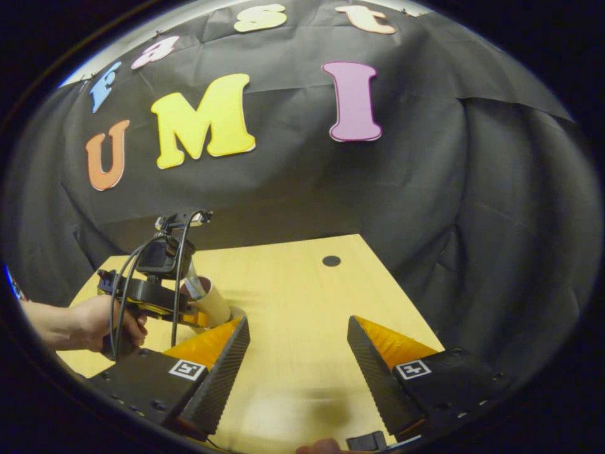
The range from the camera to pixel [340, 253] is 59.7 cm.
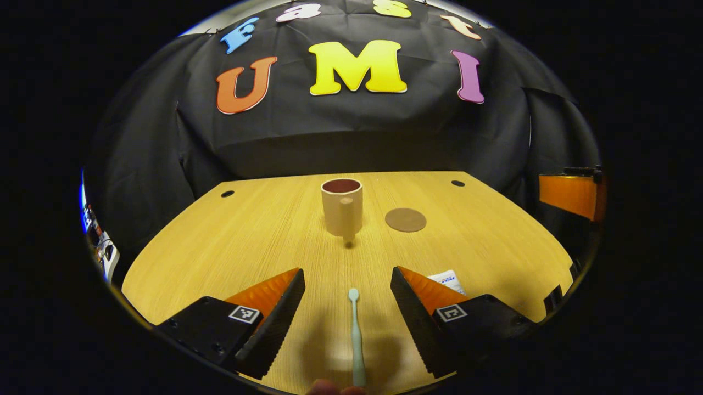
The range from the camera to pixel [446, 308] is 6.7 cm.
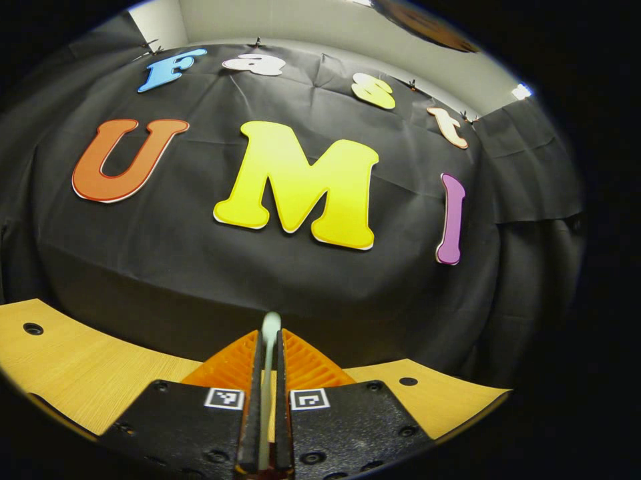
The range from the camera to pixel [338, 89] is 53.5 cm.
